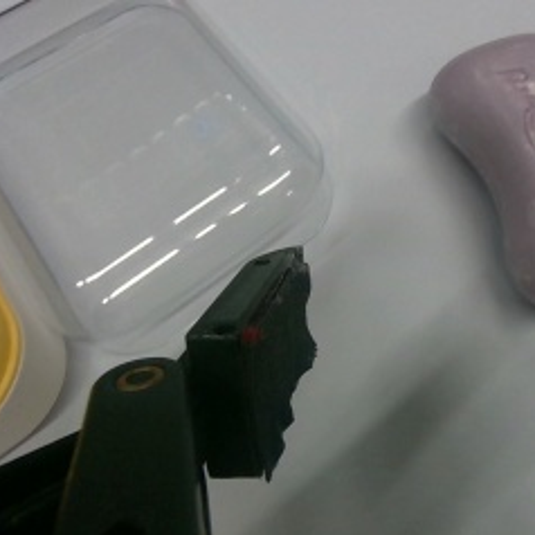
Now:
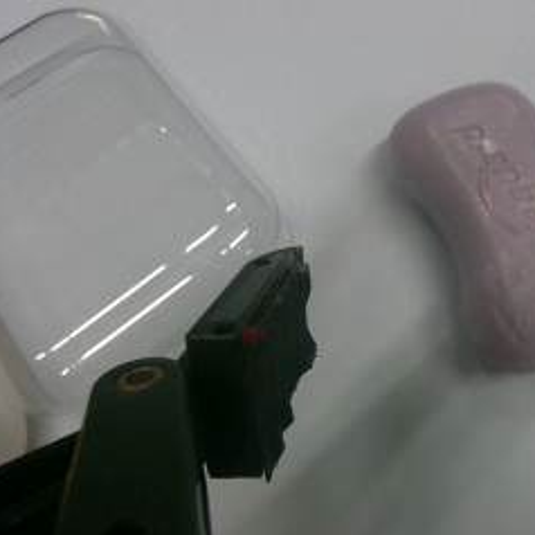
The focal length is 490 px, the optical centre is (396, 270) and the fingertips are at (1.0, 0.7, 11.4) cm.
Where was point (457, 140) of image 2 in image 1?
[502, 82]
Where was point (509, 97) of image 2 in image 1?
out of view
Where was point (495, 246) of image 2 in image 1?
out of view
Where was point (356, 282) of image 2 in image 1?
[397, 225]
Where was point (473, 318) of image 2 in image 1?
[515, 255]
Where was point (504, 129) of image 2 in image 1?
out of view
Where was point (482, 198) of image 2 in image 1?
[527, 137]
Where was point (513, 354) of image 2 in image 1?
out of view
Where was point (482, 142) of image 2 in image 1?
[527, 85]
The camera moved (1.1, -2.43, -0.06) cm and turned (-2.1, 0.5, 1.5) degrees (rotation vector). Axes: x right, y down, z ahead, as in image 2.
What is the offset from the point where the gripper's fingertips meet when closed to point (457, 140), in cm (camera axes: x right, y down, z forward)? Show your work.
In image 1: (502, 82)
Lens distortion: small
Corrected for the turn = (502, 82) rotated by (2.1, -0.5, -1.5) degrees = (494, 59)
Disparity in y = 59 - 140 = -81 px
Pixels from centre = 59 - 270 = -211 px
Depth = (focal length × move down - pixels from centre × move ahead) / disparity = (490 × (-2.43) - (-211) × (-0.06)) / (-81) = (-1190.7 - 12.66) / (-81) = -1203.36 / (-81) = 14.9 cm
Right of the camera = (x - centre x) × depth / focal length = (457 - 396) × 14.9 / 490 = 1.9 cm
Down from the camera = (y - centre y) × depth / focal length = (140 - 270) × 14.9 / 490 = -4.0 cm
Offset = (right, down, depth) - fingertips = (1.9, -4.0, 14.9) - (1.0, 0.7, 11.4) = (0.9, -4.7, 3.5) cm
If I closed now, would that point be between the fingertips? no
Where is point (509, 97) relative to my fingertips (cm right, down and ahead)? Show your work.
In image 1: out of view, so can't triangulate
Depth ≈ 15.4 cm
Right of the camera = (x - centre x) × depth / focal length = (509 - 396) × 15.4 / 490 = 3.6 cm
Down from the camera = (y - centre y) × depth / focal length = (97 - 270) × 15.4 / 490 = -5.4 cm
Offset = (right, down, depth) - fingertips = (3.6, -5.4, 15.4) - (1.0, 0.7, 11.4) = (2.6, -6.1, 4.0) cm
If I closed now, would that point be between the fingertips? no
